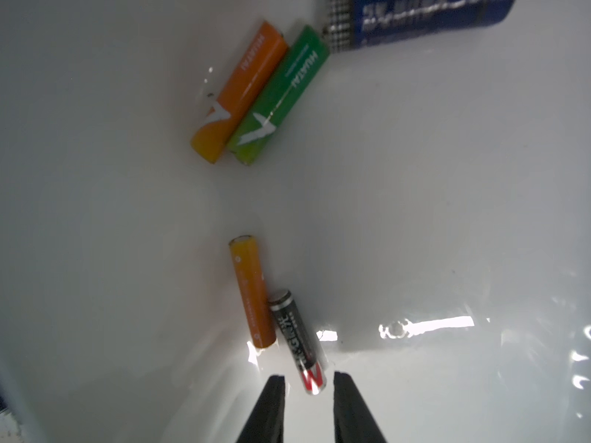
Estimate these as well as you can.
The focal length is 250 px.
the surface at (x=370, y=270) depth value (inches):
3.6
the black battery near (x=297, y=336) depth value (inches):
4.0
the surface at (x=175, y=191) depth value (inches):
3.9
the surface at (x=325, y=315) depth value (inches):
3.9
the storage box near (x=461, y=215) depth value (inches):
3.2
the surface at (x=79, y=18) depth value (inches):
3.5
